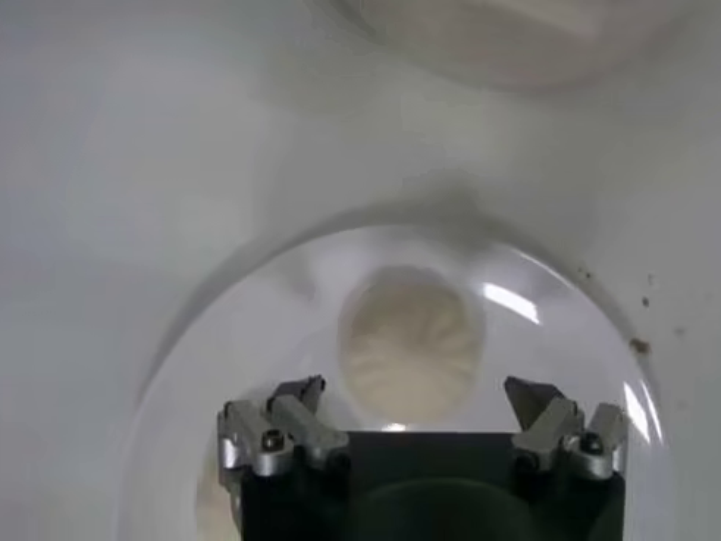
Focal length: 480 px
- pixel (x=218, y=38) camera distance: 0.311 metres
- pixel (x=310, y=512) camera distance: 0.129 metres
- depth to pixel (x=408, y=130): 0.313 metres
